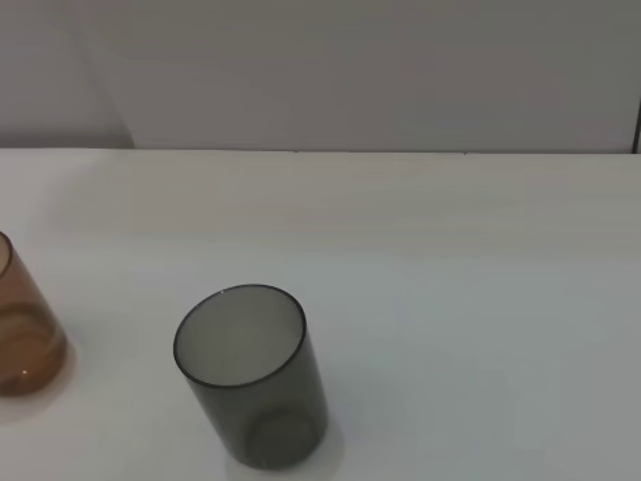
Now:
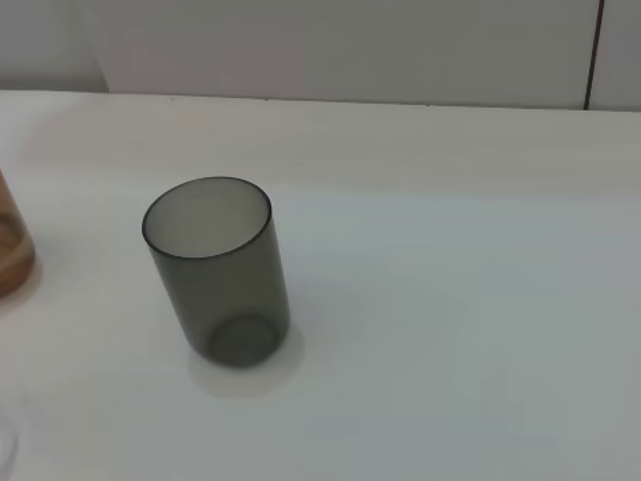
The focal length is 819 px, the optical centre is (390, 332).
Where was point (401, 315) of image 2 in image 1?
[445, 405]
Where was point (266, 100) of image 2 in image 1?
[295, 149]
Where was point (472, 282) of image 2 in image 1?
[519, 365]
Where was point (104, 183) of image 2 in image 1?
[133, 252]
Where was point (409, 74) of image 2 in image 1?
[444, 121]
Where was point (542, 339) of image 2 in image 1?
[596, 434]
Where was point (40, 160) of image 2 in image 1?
[67, 226]
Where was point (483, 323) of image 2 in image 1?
[533, 415]
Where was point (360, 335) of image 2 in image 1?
[403, 431]
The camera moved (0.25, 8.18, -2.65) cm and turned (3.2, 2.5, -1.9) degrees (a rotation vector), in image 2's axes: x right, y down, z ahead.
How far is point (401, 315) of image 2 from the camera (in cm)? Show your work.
Same point in image 1: (445, 405)
Lens distortion: small
Corrected for the turn = (445, 405) rotated by (-3.2, -2.5, 1.9) degrees = (406, 452)
Parallax in y = 452 - 315 = 137 px
Pixels from centre = 452 - 332 = 120 px
Depth = (focal length * move down - pixels from centre * move ahead) / parallax = (819 * 8.18 - 120 * (-2.65)) / 137 = (6699.42 - (-318)) / 137 = 7017.42 / 137 = 51.2 cm
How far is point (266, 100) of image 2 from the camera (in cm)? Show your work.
Same point in image 1: (295, 149)
Lens distortion: small
Corrected for the turn = (295, 149) rotated by (-3.2, -2.5, 1.9) degrees = (265, 192)
Parallax in y = 192 - 100 = 92 px
Pixels from centre = 192 - 332 = -140 px
Depth = (focal length * move down - pixels from centre * move ahead) / parallax = (819 * 8.18 - (-140) * (-2.65)) / 92 = (6699.42 - 371) / 92 = 6328.42 / 92 = 68.8 cm
